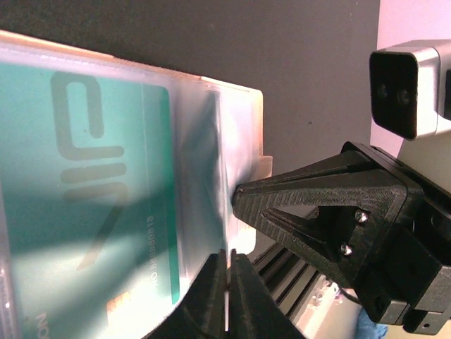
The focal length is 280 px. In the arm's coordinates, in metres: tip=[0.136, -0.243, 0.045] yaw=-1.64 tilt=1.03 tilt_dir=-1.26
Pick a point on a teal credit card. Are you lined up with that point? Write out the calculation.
Teal credit card: at (87, 169)
Going straight down, the gripper lands at: (161, 246)
Gap right in the picture ≈ -0.030 m
Gap up in the picture ≈ 0.035 m
Picture right, in the arm's axes = (cos(yaw), sin(yaw)) = (cos(-1.64), sin(-1.64)) = (-0.069, -0.998)
Picture up, in the arm's axes = (-sin(yaw), cos(yaw)) = (0.998, -0.069)
Move = gap right × picture right + gap up × picture up = -0.030 × (-0.069, -0.998) + 0.035 × (0.998, -0.069) = (0.037, 0.028) m
Target = tip + move = (0.136, -0.243) + (0.037, 0.028) = (0.173, -0.215) m
Distance to move = √(0.037² + 0.028²) = 0.046 m
Lined up (within 0.02 m)? 0.046 ≥ 0.02, so no
